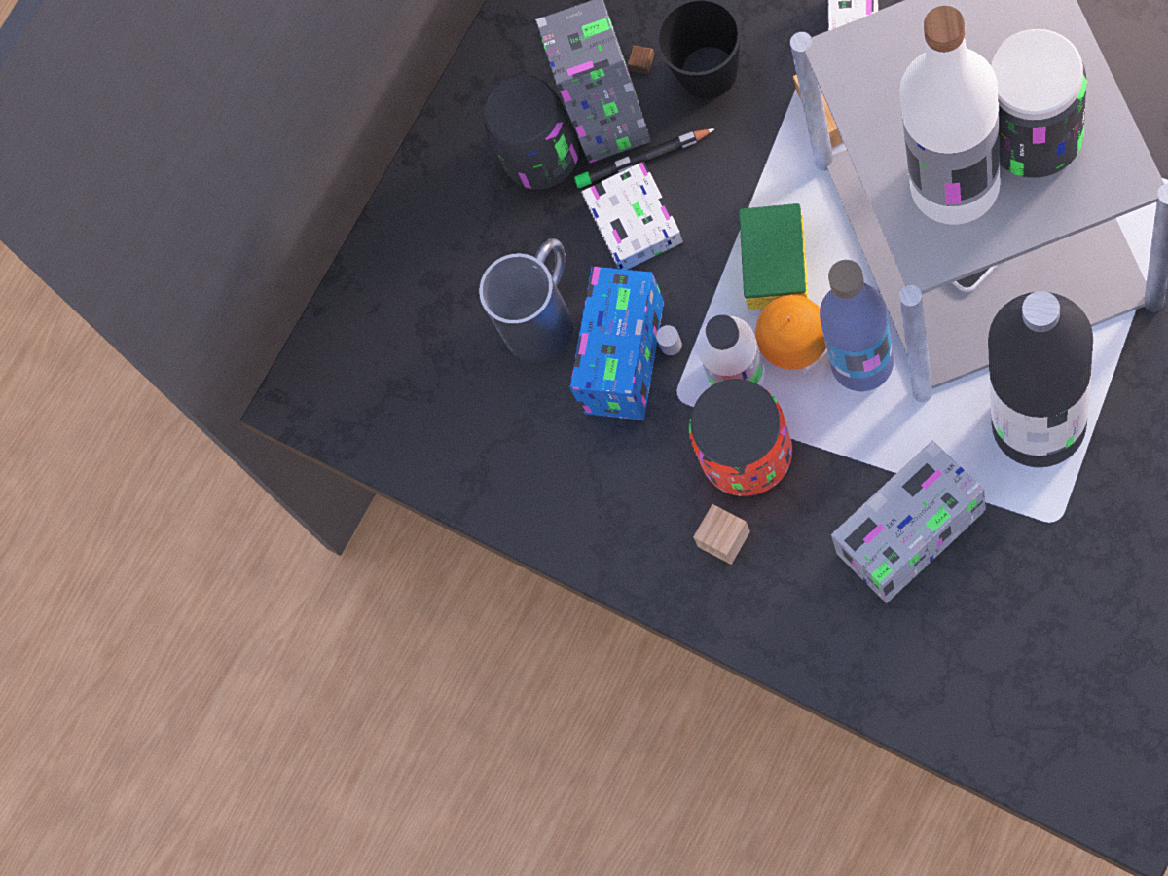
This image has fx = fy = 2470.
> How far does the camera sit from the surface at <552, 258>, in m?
Around 2.44 m.
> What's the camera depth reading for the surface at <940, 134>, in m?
About 1.92 m from the camera.
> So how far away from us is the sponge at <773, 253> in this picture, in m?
The sponge at <773, 253> sits about 2.36 m away.
